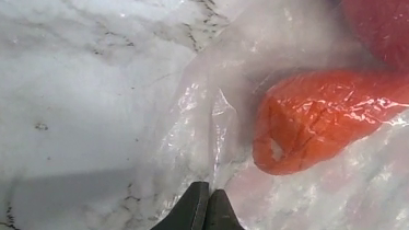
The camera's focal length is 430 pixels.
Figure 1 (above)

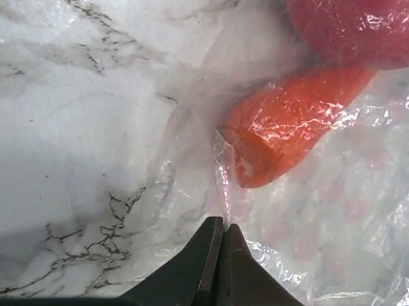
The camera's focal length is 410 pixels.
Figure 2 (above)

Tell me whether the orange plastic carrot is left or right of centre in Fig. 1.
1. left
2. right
2

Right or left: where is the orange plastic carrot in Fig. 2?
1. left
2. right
2

